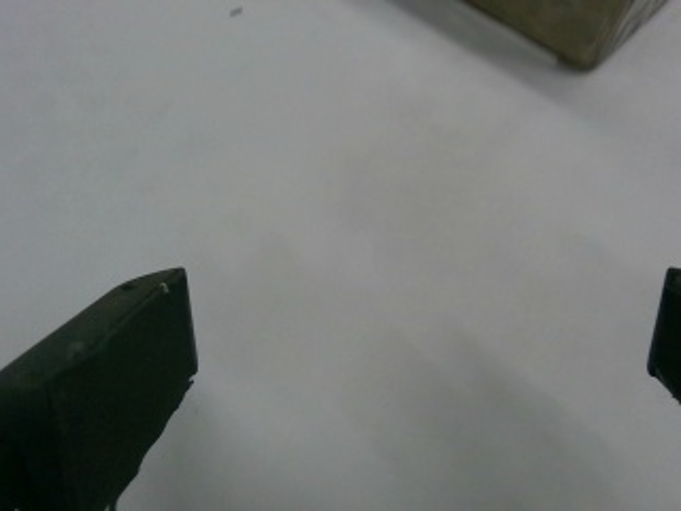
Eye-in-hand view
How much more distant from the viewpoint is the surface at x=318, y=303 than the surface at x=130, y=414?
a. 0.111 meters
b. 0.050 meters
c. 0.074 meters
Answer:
c.
